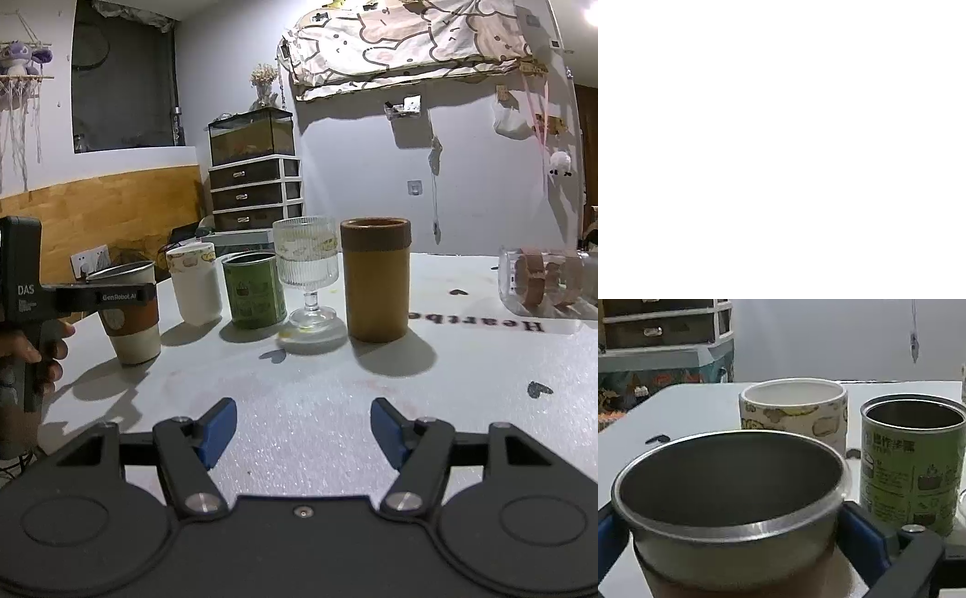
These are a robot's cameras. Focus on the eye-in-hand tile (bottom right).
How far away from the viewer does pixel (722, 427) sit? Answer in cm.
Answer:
Estimated at 50.0 cm.
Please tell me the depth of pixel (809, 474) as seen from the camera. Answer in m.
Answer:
That's 0.165 m.
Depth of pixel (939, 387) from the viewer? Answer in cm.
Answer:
61.0 cm, roughly.
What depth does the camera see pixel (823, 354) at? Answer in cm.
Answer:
I'd estimate 125.8 cm.
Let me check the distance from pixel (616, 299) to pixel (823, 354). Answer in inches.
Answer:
Close to 24.6 in.
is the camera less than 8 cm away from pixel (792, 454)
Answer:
No
